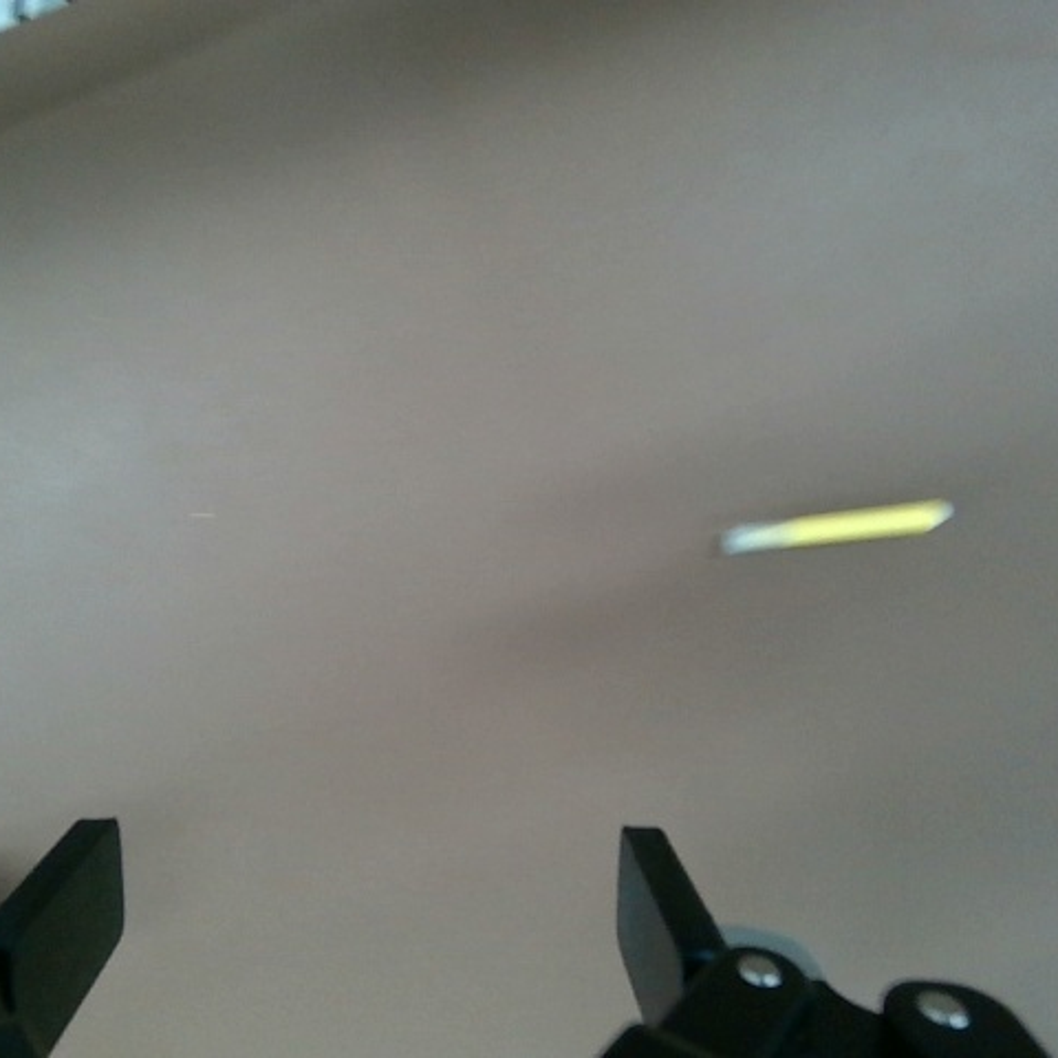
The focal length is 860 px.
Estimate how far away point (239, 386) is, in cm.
51.7
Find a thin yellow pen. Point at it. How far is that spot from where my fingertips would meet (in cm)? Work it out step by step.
Where the fingertips would meet: at (379, 843), depth: about 16.4 cm
Thin yellow pen: at (838, 530), depth: about 52.5 cm
Forward = object depth - fingertip depth = 52.5 - 16.4 = 36.1 cm
Right of the fingertips: about 26.0 cm
Down from the fingertips: about -6.1 cm
Total distance = sqrt(forward^2 + right^2 + down^2) = sqrt(36.1^2 + 26.0^2 + (-6.1)^2) = 44.9 cm
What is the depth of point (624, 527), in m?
0.529
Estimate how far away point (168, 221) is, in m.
0.505
